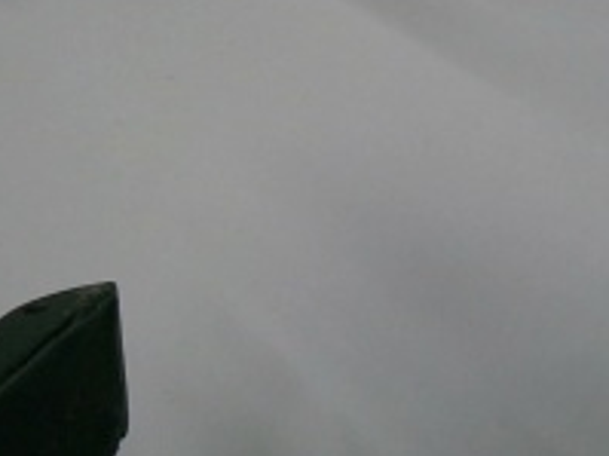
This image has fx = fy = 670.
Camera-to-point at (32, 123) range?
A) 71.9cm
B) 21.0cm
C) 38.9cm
B
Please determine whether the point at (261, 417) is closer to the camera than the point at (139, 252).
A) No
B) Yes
B
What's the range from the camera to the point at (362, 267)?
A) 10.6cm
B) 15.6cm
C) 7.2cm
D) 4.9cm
B
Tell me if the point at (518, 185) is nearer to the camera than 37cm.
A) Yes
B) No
A
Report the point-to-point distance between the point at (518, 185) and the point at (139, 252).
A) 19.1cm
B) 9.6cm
B
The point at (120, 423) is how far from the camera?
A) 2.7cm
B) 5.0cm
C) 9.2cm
C
